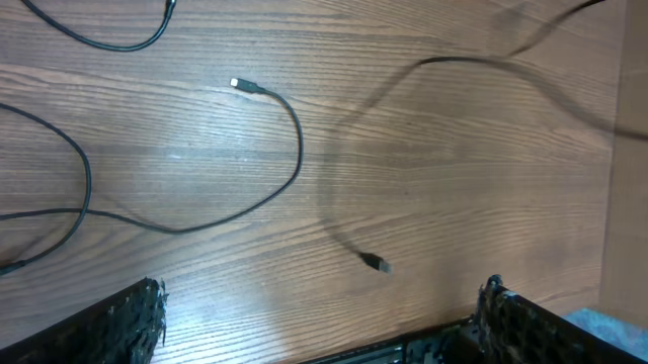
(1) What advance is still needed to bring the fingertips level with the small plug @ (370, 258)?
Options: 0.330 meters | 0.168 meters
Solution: 0.330 meters
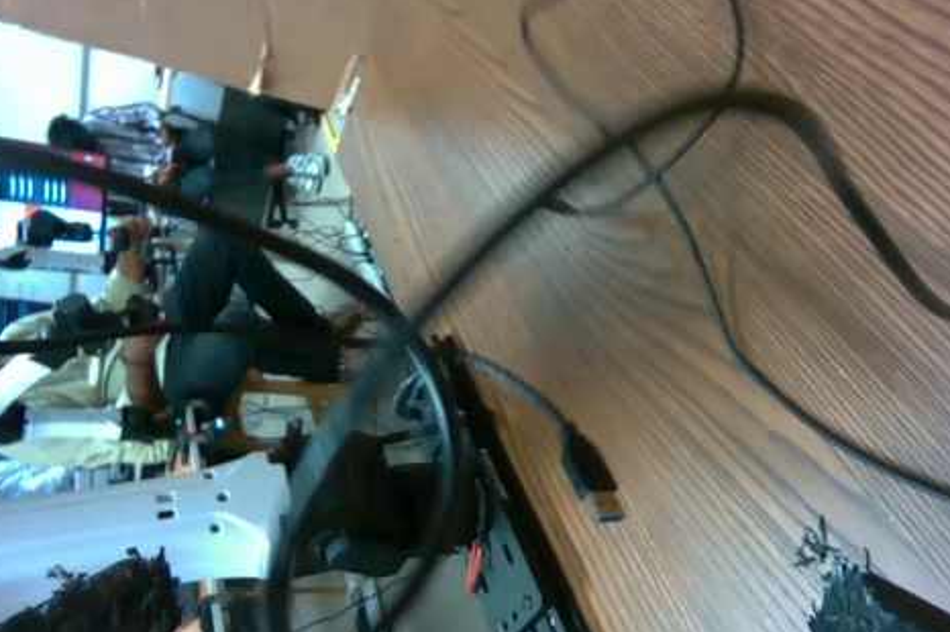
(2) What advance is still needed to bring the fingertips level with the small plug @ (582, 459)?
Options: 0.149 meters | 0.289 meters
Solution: 0.289 meters
